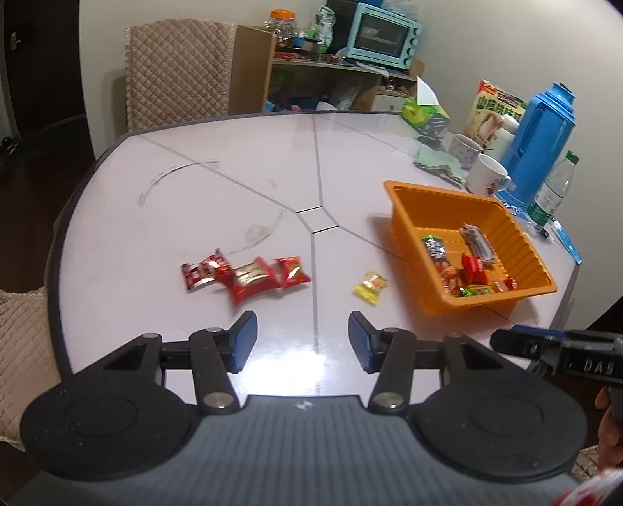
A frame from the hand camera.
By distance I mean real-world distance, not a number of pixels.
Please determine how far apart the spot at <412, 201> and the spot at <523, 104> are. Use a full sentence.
Measured in 3D, the distance from the spot at <412, 201> to the spot at <523, 104> is 607 mm.
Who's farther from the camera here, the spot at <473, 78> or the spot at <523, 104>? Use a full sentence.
Seen from the camera, of the spot at <473, 78> and the spot at <523, 104> the further one is the spot at <473, 78>.
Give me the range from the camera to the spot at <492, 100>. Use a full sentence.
Judging by eye, the spot at <492, 100> is 639 mm from the camera.
